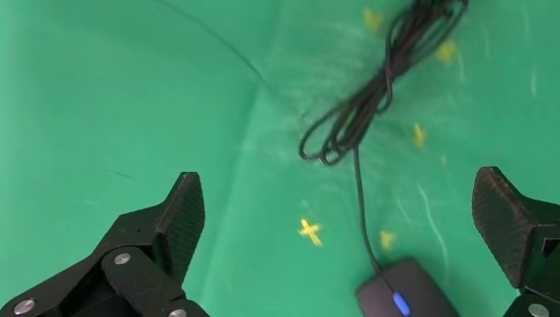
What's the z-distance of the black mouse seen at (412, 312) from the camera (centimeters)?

Estimated at 30.0 centimeters.

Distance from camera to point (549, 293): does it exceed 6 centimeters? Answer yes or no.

Yes.

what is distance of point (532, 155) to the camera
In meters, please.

Estimated at 0.304 meters.

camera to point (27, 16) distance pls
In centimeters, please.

About 25.8 centimeters from the camera.

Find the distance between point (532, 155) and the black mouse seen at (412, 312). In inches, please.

Just about 5.7 inches.

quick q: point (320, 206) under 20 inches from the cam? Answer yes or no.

Yes.

